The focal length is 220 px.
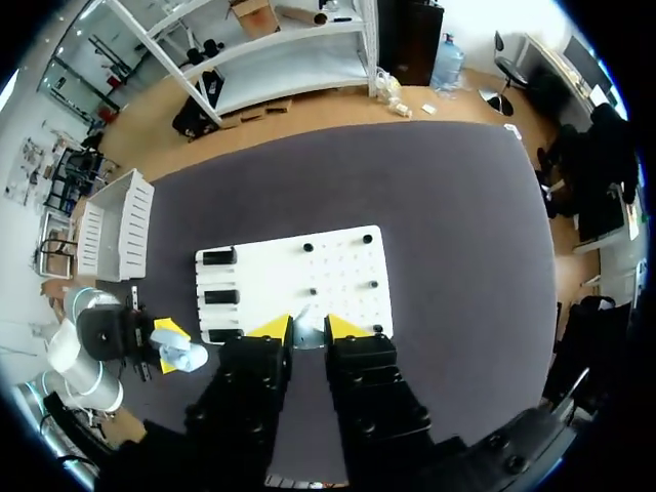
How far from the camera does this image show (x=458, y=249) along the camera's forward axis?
267mm

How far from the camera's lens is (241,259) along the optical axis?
315mm

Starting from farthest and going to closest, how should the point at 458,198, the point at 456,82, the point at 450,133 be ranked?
the point at 456,82 → the point at 450,133 → the point at 458,198

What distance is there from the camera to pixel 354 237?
293 mm

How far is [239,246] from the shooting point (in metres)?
0.320

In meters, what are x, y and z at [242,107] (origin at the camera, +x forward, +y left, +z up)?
(1.246, 0.505, 0.917)

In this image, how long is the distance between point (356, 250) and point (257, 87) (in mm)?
1487

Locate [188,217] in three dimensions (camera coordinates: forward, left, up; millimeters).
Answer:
(362, 242, 40)

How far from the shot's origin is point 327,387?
0.262 metres

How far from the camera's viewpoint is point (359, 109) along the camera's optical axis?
120.4 cm

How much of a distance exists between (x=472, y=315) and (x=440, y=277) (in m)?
0.084

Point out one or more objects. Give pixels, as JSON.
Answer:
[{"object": "small pale earbud", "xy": [304, 330]}]

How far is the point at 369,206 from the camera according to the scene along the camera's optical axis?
30.4 centimetres

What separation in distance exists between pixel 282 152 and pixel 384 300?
28.6cm

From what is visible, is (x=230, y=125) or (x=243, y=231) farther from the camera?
(x=230, y=125)

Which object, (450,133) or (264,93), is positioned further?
(264,93)

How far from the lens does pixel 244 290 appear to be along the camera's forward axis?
0.305 metres

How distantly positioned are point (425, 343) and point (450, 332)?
4.1cm
